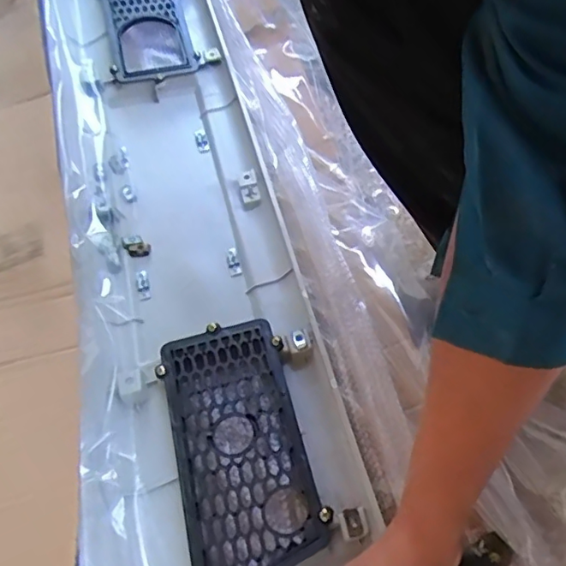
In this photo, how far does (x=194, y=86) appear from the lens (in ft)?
2.772

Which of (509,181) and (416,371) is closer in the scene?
(509,181)

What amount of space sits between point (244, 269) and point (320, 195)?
13.1 cm

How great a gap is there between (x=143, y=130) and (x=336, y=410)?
51.6cm

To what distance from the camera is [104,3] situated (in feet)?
3.042

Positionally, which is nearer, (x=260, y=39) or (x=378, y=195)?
(x=378, y=195)

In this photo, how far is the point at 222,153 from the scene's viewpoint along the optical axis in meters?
0.783

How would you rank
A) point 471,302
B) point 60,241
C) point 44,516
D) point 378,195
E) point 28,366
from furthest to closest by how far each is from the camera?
1. point 378,195
2. point 60,241
3. point 28,366
4. point 44,516
5. point 471,302

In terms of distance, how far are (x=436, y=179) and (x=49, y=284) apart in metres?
0.413

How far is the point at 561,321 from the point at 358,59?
0.204 m

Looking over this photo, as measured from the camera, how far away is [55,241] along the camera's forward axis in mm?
616

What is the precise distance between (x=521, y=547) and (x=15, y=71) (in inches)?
31.61

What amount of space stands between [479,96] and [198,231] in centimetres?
49.9

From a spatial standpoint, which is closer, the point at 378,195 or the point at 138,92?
the point at 378,195

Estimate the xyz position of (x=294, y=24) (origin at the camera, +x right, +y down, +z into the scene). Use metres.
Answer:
(0.021, -0.418, 0.912)

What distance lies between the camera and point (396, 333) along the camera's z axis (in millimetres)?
568

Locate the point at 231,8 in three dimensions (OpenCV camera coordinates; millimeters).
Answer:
(-81, -442, 915)

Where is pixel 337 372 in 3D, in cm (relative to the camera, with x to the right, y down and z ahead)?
(5.7, 9.3, 56.8)

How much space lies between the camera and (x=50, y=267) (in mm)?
603

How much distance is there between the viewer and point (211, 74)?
0.852 m

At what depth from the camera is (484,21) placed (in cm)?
28.4

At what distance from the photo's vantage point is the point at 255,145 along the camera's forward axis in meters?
0.763

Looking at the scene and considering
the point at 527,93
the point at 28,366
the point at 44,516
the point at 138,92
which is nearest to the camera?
the point at 527,93
